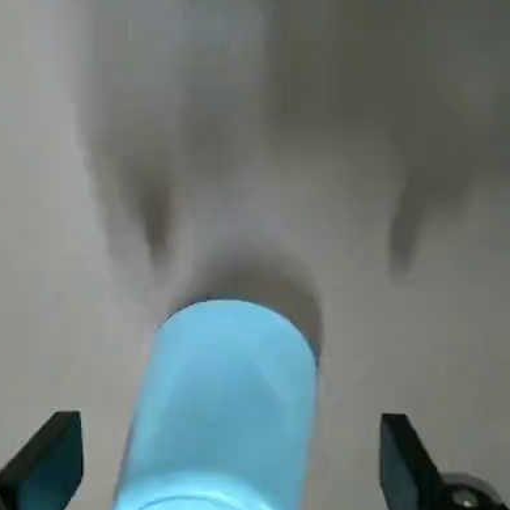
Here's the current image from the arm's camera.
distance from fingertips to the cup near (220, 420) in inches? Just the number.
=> 0.2
